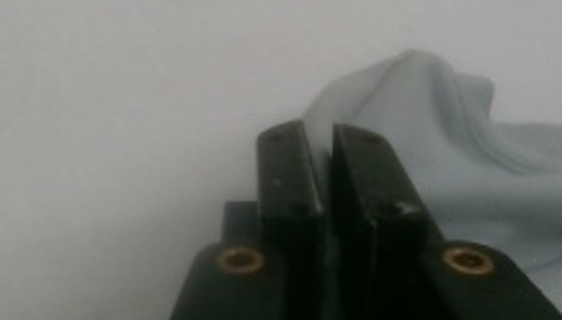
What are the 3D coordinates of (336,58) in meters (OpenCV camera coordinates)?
(0.019, -0.035, 0.196)

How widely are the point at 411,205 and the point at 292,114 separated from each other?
98 mm

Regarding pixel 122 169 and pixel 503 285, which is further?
pixel 122 169

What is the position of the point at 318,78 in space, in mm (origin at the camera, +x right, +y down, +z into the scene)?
(12, -27, 187)

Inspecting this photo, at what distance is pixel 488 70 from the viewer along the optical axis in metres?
0.21

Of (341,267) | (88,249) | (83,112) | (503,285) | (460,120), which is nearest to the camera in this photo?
(503,285)

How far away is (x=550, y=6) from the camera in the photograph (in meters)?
0.25

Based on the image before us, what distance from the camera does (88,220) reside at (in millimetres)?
136

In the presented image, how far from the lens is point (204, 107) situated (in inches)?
6.59

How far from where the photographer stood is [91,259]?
0.13 m

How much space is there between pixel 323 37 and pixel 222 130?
2.37 inches

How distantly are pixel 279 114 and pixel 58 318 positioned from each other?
0.09m

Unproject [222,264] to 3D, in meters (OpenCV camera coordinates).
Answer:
(-0.008, 0.014, 0.073)

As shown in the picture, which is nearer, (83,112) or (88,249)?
(88,249)

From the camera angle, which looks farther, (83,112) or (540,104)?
(540,104)

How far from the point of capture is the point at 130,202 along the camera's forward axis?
0.14m

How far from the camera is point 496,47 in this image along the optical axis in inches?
8.81

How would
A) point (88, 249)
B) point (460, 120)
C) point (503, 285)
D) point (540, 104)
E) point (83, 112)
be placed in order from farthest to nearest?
point (540, 104), point (460, 120), point (83, 112), point (88, 249), point (503, 285)

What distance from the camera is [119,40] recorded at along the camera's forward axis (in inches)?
6.89

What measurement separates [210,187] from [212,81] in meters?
0.04

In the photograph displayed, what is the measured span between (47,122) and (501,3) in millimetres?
194

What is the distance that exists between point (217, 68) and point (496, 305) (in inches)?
5.10

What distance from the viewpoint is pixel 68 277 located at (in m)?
0.13
